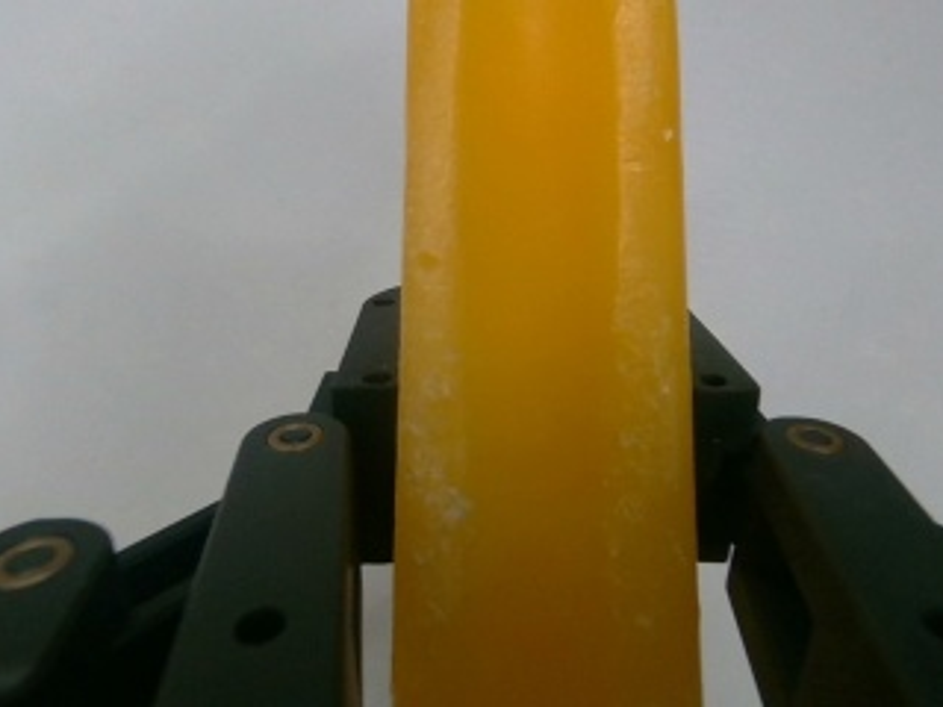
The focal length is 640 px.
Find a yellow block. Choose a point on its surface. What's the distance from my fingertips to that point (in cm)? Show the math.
Where the fingertips would meet: at (505, 326), depth ≈ 10.8 cm
Yellow block: at (543, 505), depth ≈ 7.1 cm
Forward = object depth - fingertip depth = 7.1 - 10.8 = -3.7 cm
Right of the fingertips ≈ 0.3 cm
Down from the fingertips ≈ 2.1 cm
Total distance = √(forward² + right² + down²) = √((-3.7)² + 0.3² + 2.1²) = 4.3 cm
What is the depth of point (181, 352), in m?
0.172
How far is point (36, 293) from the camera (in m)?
0.172
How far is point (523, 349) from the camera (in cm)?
7.3
